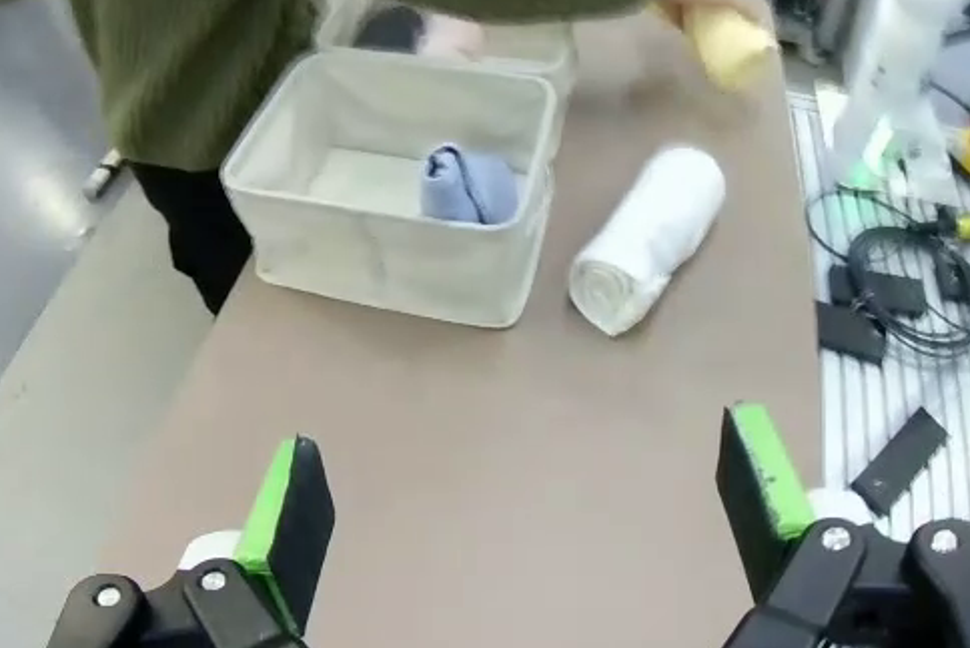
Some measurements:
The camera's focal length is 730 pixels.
Q1. Does the yellow roll seen at (x=732, y=47) fall inside the right half of the frame?
A1. yes

Q2. If only the left half of the picture were kept, would the yellow roll seen at (x=732, y=47) be cropped out?
A2. yes

Q3. With image rows numbered from the top starting at zero, is the row number of the white roll seen at (x=660, y=221) smaller than that of the yellow roll seen at (x=732, y=47)?
A3. no

